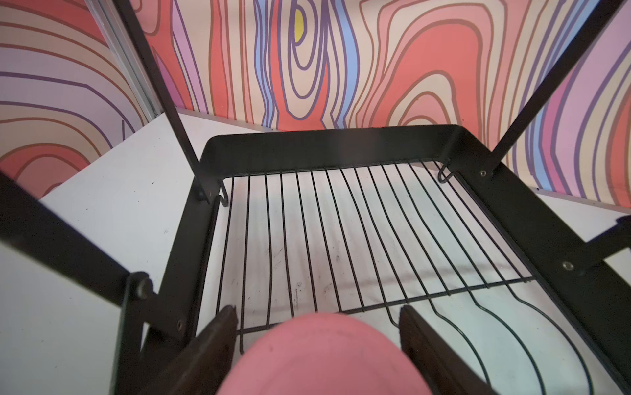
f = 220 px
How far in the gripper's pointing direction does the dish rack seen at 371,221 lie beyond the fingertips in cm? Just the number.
12.4
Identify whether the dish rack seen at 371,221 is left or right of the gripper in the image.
right
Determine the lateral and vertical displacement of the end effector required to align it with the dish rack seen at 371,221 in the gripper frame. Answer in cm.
right 5.6, then down 3.4
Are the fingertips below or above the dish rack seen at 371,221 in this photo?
below
